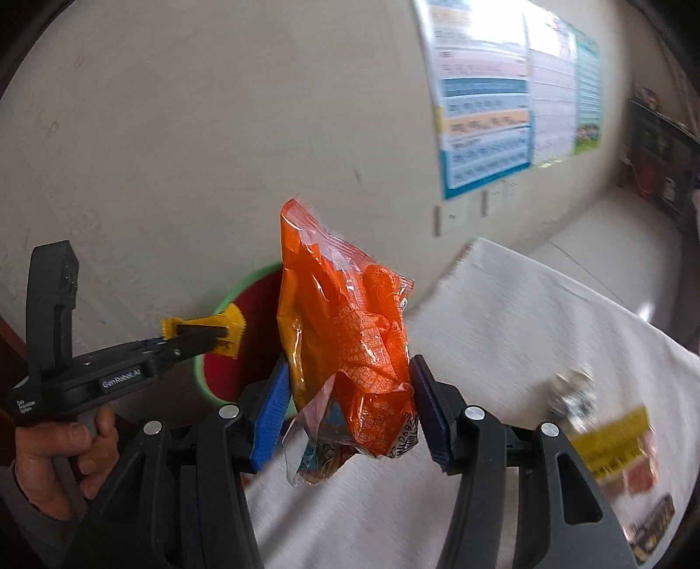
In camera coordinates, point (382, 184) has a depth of 19 inches.
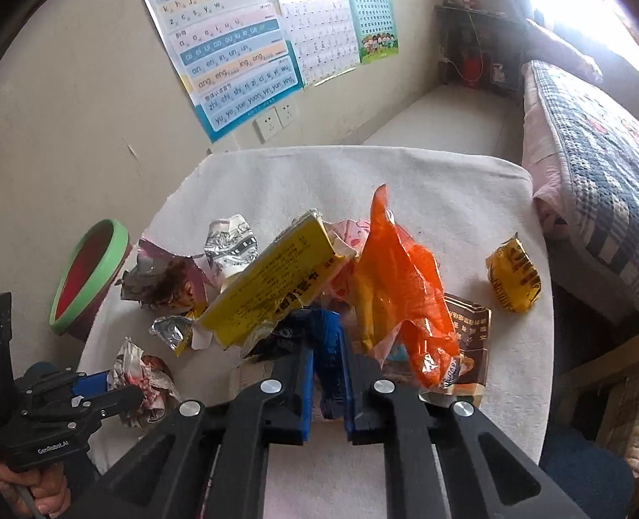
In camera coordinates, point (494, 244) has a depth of 8 inches.
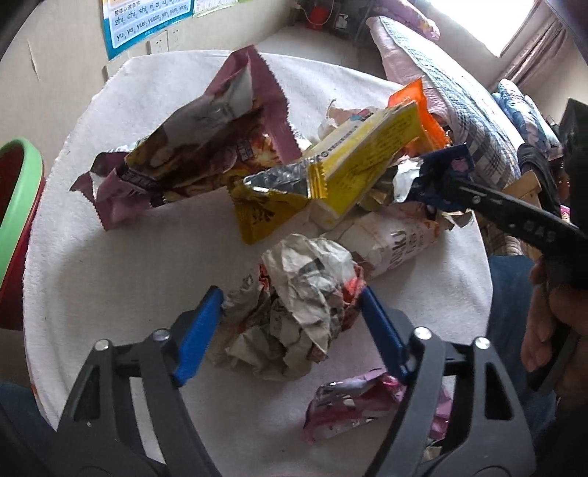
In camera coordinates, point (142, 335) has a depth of 5 inches.
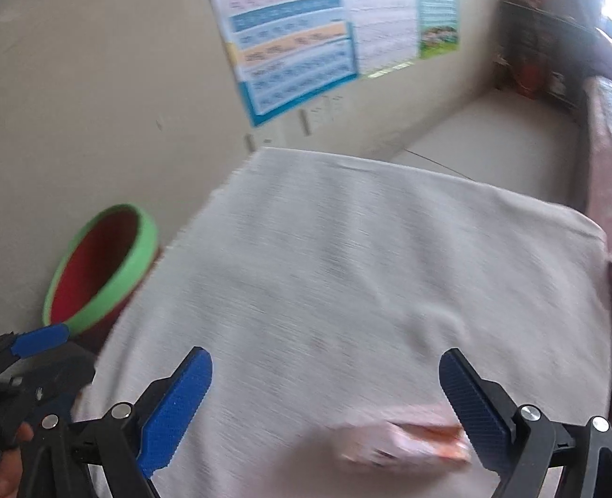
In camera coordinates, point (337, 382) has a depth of 9 inches.
